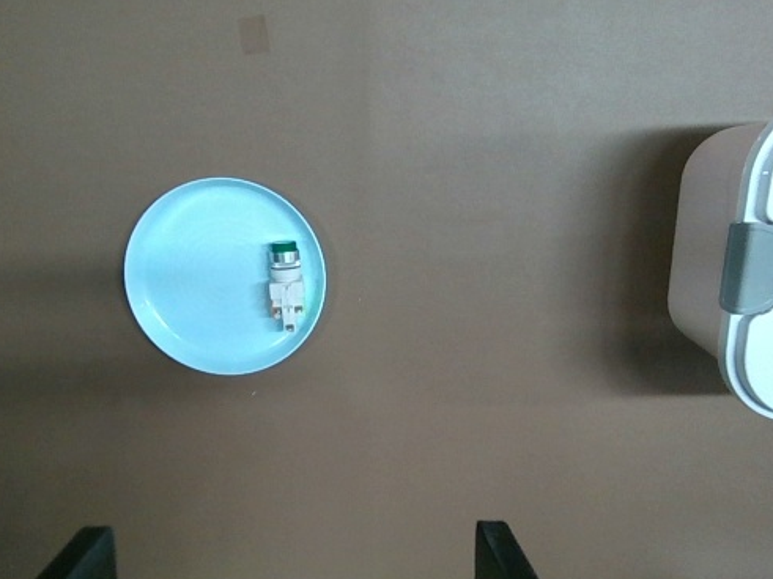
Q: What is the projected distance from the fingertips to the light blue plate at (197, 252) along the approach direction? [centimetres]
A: approximately 41.0 centimetres
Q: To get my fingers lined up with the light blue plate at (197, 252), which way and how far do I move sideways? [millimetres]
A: left: 120 millimetres
